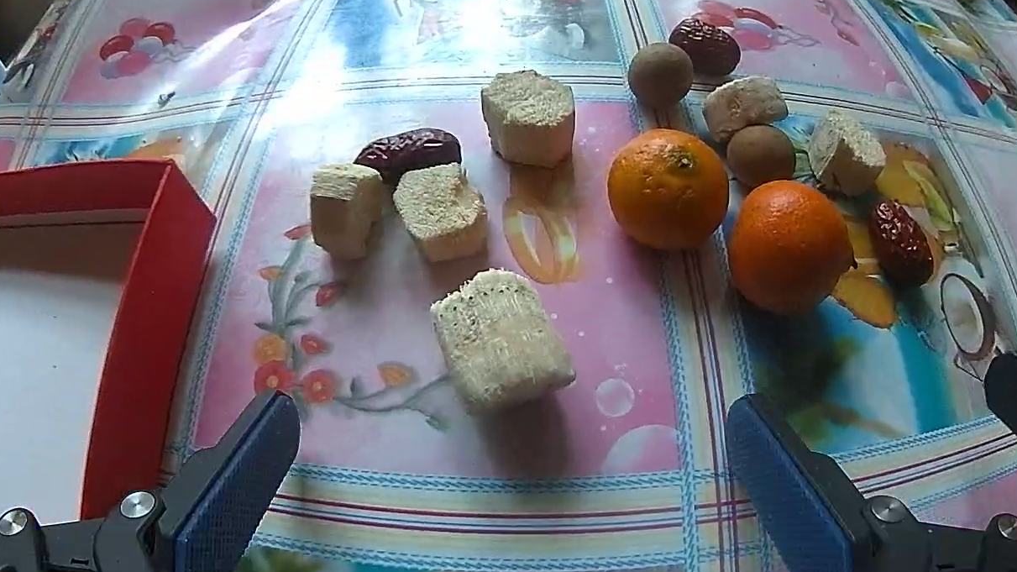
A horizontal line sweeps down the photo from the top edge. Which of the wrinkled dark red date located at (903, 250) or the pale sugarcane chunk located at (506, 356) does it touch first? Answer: The wrinkled dark red date.
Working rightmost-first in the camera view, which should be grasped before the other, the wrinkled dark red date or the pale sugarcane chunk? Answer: The wrinkled dark red date.
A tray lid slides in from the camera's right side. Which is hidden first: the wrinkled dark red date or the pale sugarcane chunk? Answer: The wrinkled dark red date.
